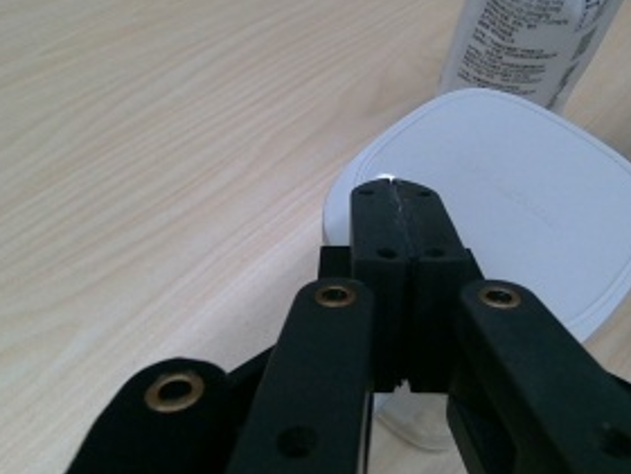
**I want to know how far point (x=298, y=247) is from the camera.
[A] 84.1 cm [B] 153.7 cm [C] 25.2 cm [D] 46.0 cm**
[C] 25.2 cm

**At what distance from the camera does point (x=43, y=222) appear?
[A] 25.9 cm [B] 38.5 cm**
[A] 25.9 cm

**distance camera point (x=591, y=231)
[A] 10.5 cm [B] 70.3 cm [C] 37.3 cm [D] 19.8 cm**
[A] 10.5 cm

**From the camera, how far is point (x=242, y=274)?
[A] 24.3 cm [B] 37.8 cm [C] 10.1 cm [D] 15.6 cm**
[A] 24.3 cm

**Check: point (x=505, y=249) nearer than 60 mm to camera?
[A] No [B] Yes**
[A] No

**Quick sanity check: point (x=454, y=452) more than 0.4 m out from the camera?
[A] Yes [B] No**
[B] No

